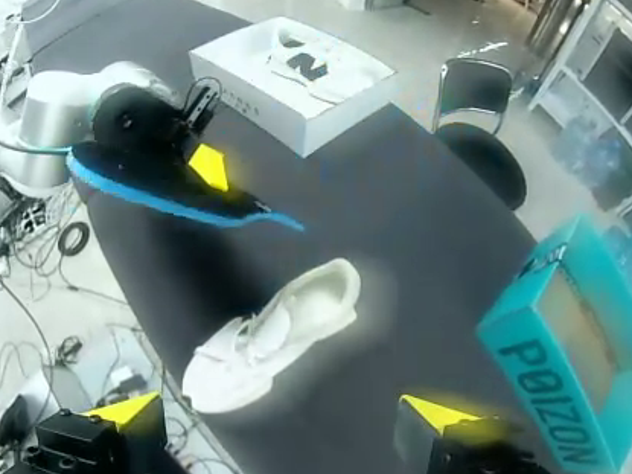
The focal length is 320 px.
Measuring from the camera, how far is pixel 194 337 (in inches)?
17.56

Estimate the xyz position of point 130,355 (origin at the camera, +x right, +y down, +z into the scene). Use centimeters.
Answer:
(-70.3, 43.4, 101.3)

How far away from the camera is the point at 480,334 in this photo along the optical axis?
0.479m

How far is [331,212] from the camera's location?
22.21 inches

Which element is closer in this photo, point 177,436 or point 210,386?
point 210,386

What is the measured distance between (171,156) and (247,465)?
0.416 metres

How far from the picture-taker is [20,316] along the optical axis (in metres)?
1.081

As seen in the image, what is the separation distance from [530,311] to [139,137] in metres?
0.506

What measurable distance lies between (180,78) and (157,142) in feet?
1.919

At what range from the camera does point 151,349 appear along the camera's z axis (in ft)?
3.463

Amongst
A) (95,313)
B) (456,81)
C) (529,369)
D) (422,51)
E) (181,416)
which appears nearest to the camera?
(529,369)

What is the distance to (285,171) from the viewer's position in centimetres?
59.7

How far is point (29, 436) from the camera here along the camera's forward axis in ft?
1.977

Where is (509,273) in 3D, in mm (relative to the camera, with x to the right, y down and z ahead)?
(382, 57, 548)

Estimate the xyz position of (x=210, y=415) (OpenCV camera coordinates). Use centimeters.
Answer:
(-15.0, 25.5, 39.6)

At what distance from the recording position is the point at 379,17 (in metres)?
2.589

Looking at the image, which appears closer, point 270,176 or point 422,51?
point 270,176

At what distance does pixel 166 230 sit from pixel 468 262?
0.545m

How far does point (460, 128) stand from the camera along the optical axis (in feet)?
3.349

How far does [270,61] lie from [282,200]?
0.420 metres

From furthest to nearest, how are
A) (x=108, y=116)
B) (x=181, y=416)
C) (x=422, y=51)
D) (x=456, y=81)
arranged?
(x=422, y=51) > (x=181, y=416) > (x=456, y=81) > (x=108, y=116)

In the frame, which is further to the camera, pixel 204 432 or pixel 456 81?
pixel 204 432

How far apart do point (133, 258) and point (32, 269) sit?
136.3 centimetres
